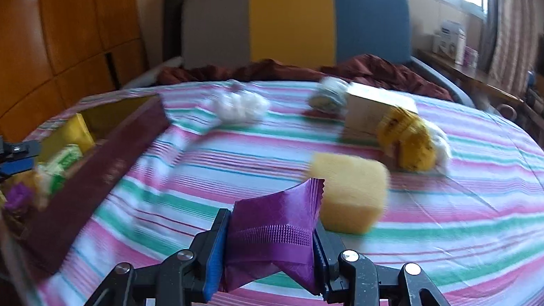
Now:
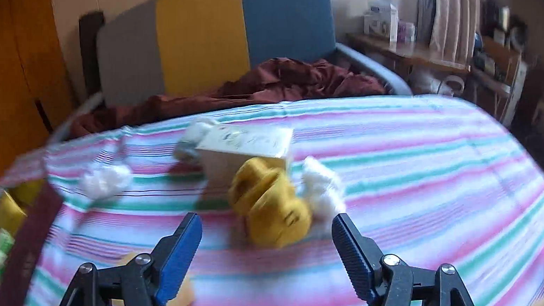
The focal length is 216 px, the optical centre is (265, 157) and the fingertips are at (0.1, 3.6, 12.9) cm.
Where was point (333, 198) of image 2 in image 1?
[446, 148]
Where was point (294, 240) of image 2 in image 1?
[424, 170]
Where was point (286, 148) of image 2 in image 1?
[413, 109]
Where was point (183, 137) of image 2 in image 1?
[321, 87]
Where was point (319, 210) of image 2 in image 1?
[437, 154]
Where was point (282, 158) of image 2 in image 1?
[415, 112]
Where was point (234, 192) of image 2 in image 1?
[386, 126]
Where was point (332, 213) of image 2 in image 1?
[445, 158]
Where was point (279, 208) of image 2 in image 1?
[427, 136]
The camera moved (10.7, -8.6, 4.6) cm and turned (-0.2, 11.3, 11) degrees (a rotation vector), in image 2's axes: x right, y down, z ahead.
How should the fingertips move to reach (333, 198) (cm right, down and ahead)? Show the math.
In image 1: (446, 148)
Lens distortion: too large to triangulate
Depth ≈ 17.9 cm
Right of the camera ≈ 5.9 cm
Down from the camera ≈ 3.6 cm
From the fingertips = (right, down, depth) - fingertips = (5.9, 3.6, 17.9) - (0.1, 3.6, 12.9) = (5.8, 0.0, 5.0) cm
Between the fingers? no
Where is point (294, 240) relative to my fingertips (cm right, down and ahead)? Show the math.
In image 1: (424, 170)
Lens distortion: too large to triangulate
Depth ≈ 16.1 cm
Right of the camera ≈ 2.2 cm
Down from the camera ≈ 6.6 cm
From the fingertips = (right, down, depth) - fingertips = (2.2, 6.6, 16.1) - (0.1, 3.6, 12.9) = (2.1, 3.0, 3.2) cm
Between the fingers? no
